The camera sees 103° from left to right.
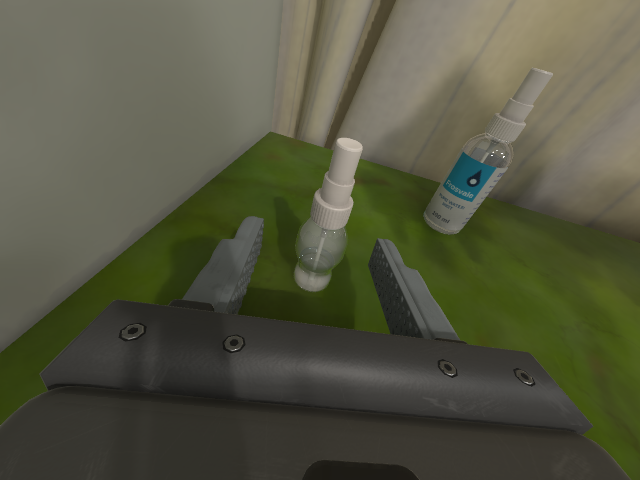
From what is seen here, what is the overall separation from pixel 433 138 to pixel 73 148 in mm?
348

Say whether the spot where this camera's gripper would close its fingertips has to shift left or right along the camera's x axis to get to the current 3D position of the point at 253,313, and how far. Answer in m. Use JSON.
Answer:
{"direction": "left", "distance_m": 0.039}

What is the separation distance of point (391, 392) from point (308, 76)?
0.389 metres

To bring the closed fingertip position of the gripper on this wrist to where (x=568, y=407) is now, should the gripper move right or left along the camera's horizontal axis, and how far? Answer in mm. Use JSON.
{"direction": "right", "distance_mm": 58}

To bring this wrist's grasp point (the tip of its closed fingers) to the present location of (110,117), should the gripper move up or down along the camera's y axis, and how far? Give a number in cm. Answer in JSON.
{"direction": "up", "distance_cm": 7.1}

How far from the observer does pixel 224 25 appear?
216 millimetres

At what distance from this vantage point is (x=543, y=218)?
0.333 meters

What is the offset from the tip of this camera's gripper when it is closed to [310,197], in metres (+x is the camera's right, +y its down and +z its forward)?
(-0.009, -0.045, 0.107)

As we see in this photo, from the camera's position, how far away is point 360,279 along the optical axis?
19.3 centimetres

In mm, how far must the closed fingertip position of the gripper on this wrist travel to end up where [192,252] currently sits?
93

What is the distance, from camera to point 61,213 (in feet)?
0.446

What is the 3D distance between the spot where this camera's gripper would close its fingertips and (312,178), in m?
0.153

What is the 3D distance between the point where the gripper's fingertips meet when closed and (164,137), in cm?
14.2

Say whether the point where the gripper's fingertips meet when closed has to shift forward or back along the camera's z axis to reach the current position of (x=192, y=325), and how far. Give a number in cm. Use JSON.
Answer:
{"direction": "back", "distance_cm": 9.5}

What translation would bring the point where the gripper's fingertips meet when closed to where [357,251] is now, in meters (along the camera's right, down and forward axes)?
(0.032, 0.008, 0.062)

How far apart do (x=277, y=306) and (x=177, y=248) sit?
0.083 metres

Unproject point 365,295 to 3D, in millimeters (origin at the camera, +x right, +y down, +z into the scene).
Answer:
(32, 39, 183)

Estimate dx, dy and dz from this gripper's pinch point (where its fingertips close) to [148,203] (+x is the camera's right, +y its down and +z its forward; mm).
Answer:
(-129, -29, 42)

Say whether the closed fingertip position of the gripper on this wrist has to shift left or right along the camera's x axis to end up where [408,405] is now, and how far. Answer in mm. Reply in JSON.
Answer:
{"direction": "right", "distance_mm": 19}

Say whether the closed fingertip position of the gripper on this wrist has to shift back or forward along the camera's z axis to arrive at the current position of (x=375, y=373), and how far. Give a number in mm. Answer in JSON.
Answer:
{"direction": "back", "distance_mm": 96}
